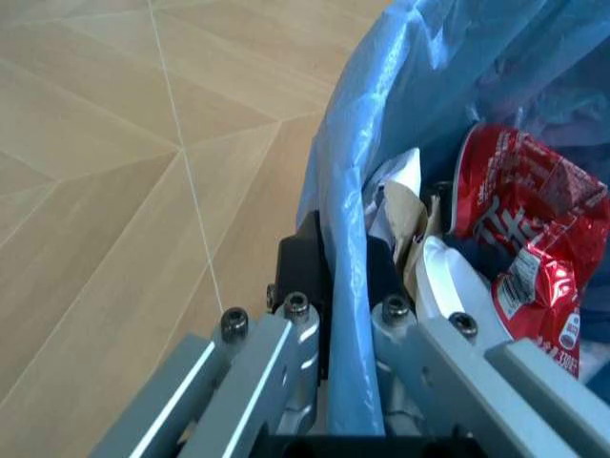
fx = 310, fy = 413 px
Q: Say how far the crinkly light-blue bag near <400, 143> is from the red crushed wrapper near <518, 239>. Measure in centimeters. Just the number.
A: 7.4
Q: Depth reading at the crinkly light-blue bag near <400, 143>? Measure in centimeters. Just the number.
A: 17.5
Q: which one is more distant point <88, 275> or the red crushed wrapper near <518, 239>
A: point <88, 275>
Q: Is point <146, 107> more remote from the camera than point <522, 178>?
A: yes
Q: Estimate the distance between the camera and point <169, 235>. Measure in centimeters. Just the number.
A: 50.4
